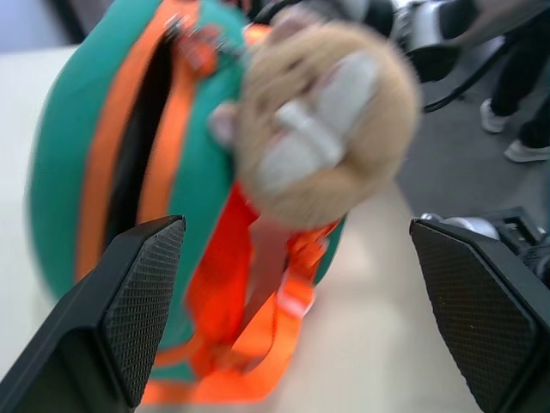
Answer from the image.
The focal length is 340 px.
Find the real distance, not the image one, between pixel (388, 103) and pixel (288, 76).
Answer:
Approximately 3.9 cm.
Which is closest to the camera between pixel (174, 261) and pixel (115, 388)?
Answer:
Pixel (115, 388).
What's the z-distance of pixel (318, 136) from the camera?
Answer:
Approximately 12.9 cm.
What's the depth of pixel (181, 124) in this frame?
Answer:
Approximately 13.2 cm.
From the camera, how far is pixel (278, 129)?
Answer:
Approximately 13.2 cm.
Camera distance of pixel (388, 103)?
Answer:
Approximately 12.4 cm.
